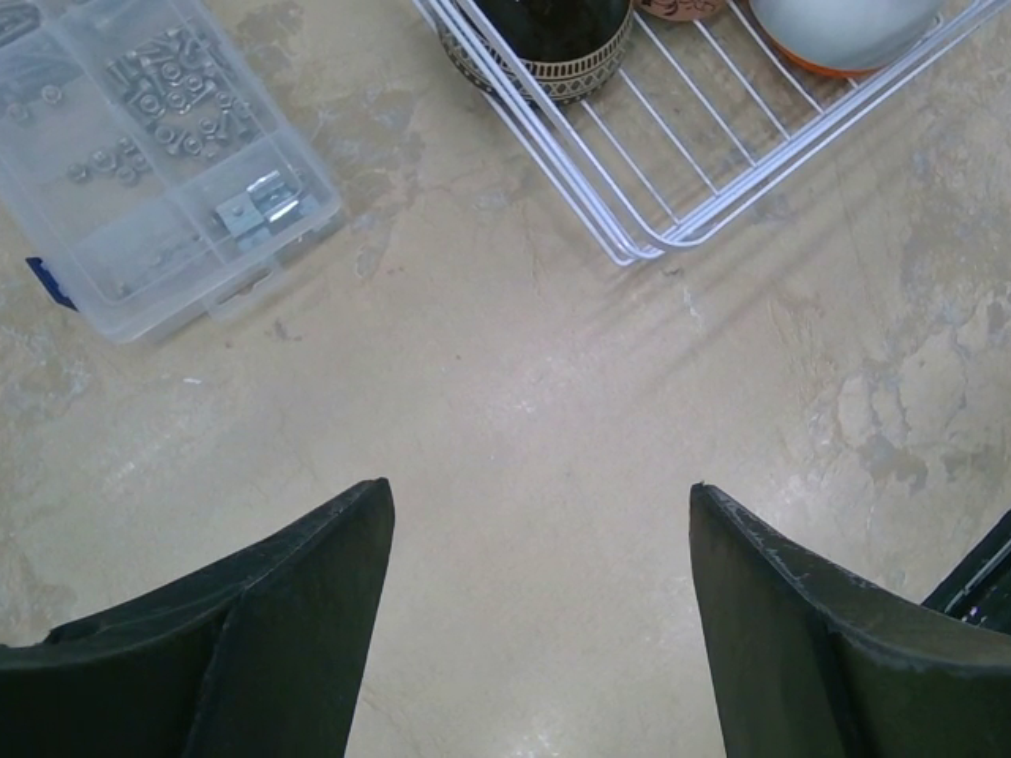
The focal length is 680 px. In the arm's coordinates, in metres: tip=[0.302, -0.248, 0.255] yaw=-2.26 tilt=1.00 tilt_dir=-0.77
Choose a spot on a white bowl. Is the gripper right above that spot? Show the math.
White bowl: at (841, 35)
Going straight down, the gripper lands at: (500, 489)
Gap right in the image ≈ 0.183 m
Gap up in the image ≈ 0.254 m
Image right, in the arm's axes = (cos(yaw), sin(yaw)) = (cos(-2.26), sin(-2.26)) = (-0.636, -0.772)
Image up, in the arm's axes = (-sin(yaw), cos(yaw)) = (0.772, -0.636)
Move = gap right × image right + gap up × image up = 0.183 × (-0.636, -0.772) + 0.254 × (0.772, -0.636) = (0.080, -0.303) m
Goal = tip + move = (0.302, -0.248) + (0.080, -0.303) = (0.382, -0.551) m
Distance to move = √(0.080² + (-0.303)²) = 0.313 m
Lined up (within 0.02 m)? 0.313 ≥ 0.02, so no
